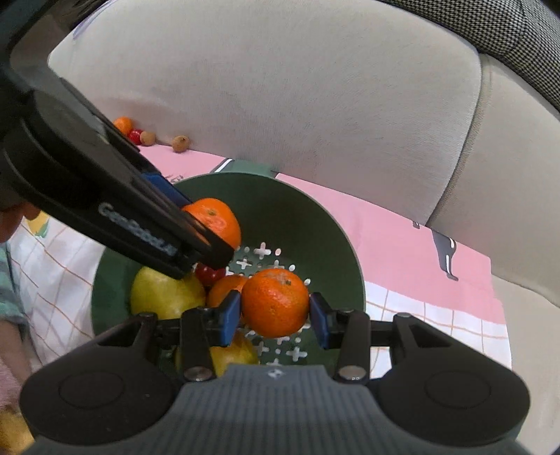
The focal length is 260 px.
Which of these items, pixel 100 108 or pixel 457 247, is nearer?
pixel 457 247

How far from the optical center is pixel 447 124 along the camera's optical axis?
0.843 feet

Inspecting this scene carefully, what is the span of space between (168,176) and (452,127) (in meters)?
0.370

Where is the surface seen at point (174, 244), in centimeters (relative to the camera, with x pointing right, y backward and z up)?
(-3.8, -9.3, -0.3)

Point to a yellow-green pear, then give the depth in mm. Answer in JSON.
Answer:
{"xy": [165, 292], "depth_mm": 179}

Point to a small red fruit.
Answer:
(207,275)

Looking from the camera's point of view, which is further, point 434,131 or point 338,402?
point 434,131

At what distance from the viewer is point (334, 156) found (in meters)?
0.324

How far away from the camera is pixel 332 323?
0.101 m

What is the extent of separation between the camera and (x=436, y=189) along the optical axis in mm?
300

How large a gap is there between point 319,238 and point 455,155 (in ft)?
0.760

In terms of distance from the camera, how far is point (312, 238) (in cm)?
21.3

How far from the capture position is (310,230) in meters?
0.211

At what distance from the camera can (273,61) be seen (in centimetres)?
28.5

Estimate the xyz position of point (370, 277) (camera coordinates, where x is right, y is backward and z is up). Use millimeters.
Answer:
(97, -257, -43)

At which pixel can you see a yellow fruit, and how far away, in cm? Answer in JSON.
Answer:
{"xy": [233, 354], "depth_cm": 15.1}

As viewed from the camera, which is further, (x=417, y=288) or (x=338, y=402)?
(x=417, y=288)

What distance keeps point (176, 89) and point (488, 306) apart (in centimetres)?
52.6

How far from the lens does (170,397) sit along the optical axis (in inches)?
1.82

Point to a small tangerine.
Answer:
(123, 124)

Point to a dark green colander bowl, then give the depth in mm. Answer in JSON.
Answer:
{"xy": [326, 231], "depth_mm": 198}

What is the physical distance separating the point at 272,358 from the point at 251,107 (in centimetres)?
30.1
